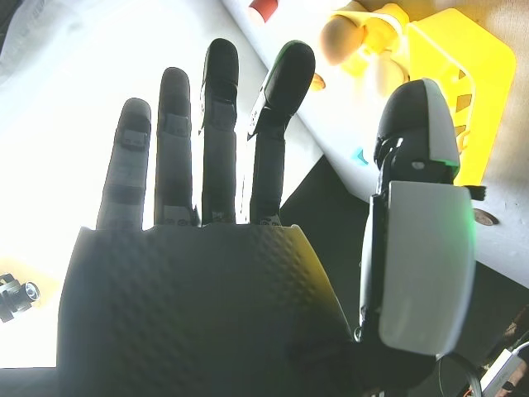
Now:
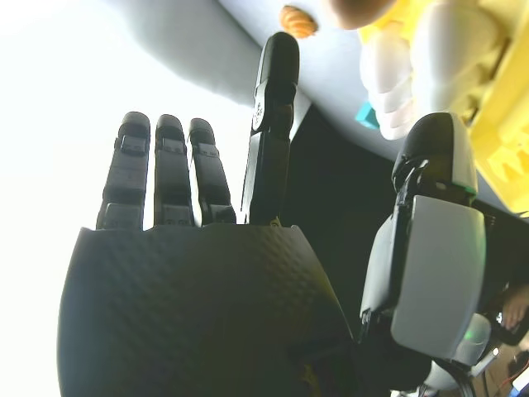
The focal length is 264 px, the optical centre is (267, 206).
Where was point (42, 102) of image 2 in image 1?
[150, 97]
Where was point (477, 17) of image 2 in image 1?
[389, 67]
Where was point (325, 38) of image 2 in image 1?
[330, 92]
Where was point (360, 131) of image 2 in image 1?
[358, 179]
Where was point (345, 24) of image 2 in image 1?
[328, 63]
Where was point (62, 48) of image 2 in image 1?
[172, 70]
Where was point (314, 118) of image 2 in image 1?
[323, 165]
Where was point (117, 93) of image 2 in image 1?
[193, 104]
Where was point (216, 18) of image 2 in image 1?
[263, 76]
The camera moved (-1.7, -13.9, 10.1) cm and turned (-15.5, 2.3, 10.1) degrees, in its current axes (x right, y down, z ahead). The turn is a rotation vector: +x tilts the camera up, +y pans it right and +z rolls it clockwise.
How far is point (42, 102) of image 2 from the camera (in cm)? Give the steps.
Match in image 1: (150, 97)
Lens distortion: too large to triangulate
Depth by eye: about 25.0 cm
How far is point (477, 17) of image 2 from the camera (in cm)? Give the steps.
Match in image 1: (389, 67)
Lens distortion: too large to triangulate
Depth by eye: about 12.0 cm
